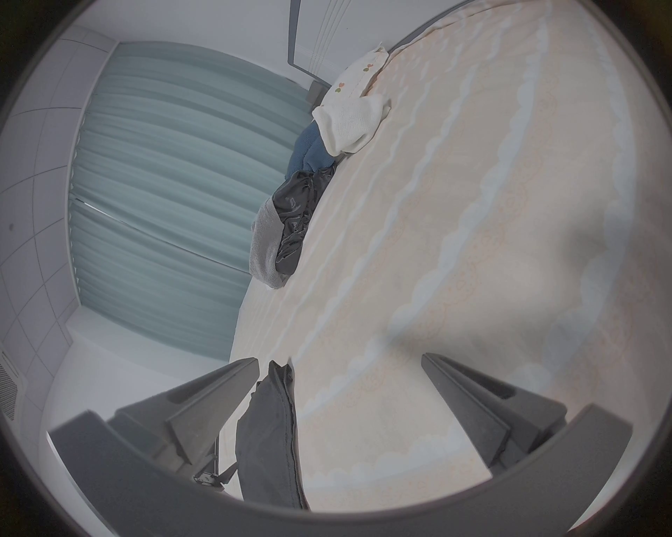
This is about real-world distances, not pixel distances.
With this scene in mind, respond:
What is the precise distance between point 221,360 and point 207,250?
169.4 centimetres

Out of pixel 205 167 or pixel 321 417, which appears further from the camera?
pixel 205 167

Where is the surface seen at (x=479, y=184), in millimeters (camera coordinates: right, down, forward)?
(93, -55, 92)

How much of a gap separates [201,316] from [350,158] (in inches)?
89.59

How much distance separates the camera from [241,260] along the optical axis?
161.4 cm

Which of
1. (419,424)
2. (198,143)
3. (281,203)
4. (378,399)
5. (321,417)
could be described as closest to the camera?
(419,424)

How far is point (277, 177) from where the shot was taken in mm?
1359

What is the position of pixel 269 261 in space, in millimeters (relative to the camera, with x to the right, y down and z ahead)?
(-142, -16, 374)

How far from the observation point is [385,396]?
3.99 inches

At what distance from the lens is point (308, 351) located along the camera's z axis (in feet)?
0.693

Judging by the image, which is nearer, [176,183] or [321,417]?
[321,417]

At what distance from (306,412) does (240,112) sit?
1.745m

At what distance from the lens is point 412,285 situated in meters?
0.119

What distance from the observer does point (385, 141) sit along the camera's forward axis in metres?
0.226

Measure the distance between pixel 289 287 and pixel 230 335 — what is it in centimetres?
219.9

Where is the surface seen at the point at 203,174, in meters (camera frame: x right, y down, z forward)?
(-1.075, -0.762, 1.167)

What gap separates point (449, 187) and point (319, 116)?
280 mm

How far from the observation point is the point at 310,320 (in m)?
0.233

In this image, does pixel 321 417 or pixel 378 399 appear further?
pixel 321 417

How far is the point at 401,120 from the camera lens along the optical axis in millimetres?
205

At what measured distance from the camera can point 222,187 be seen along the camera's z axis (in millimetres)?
1267

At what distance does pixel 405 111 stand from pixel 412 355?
11.94 inches

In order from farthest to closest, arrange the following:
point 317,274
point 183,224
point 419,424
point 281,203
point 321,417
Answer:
point 183,224
point 281,203
point 317,274
point 321,417
point 419,424
